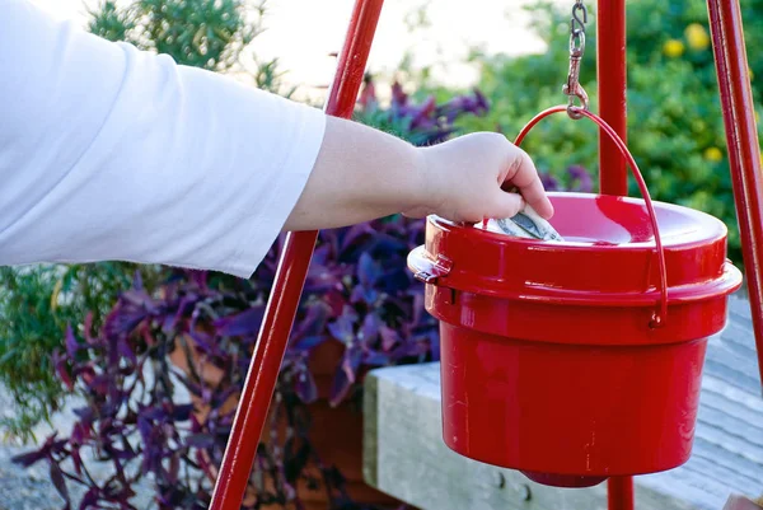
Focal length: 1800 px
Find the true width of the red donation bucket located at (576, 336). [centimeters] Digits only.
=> 25.4
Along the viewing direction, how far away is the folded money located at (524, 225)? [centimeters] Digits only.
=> 148.5
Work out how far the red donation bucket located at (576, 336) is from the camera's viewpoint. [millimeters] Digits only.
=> 1409
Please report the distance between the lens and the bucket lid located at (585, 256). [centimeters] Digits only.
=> 139.8
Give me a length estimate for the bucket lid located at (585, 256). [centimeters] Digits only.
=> 25.1
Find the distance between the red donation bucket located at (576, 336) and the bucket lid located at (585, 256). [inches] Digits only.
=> 2.5
